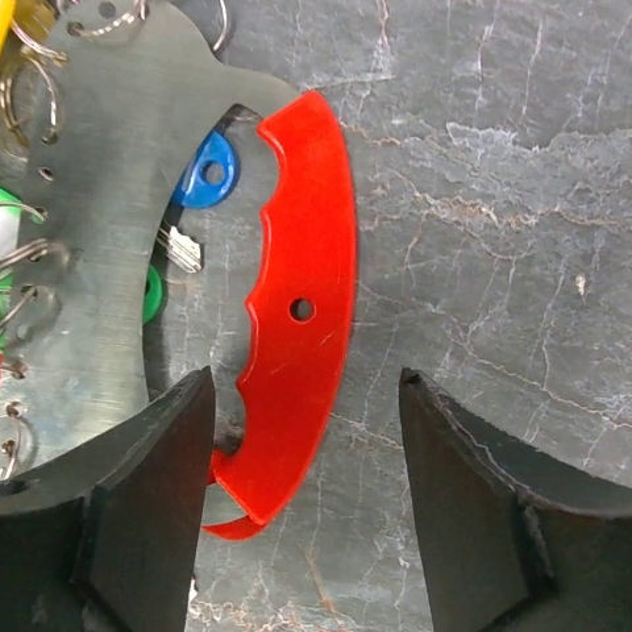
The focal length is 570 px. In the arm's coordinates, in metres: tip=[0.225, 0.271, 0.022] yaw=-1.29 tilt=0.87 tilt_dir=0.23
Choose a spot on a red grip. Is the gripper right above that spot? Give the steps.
Red grip: at (290, 375)
Where the gripper would land: (306, 379)
Gap right in the image ≈ -0.004 m
Gap up in the image ≈ 0.000 m
Image right, in the arm's axes = (cos(yaw), sin(yaw)) = (cos(-1.29), sin(-1.29)) = (0.277, -0.961)
Image up, in the arm's axes = (-sin(yaw), cos(yaw)) = (0.961, 0.277)
Move = gap right · image right + gap up · image up = -0.004 · (0.277, -0.961) + 0.000 · (0.961, 0.277) = (-0.001, 0.004) m
Target = tip + move = (0.225, 0.271) + (-0.001, 0.004) = (0.224, 0.275) m
Length of the move = √((-0.001)² + 0.004²) = 0.004 m
Lined up (within 0.02 m)? 0.004 < 0.02, so yes
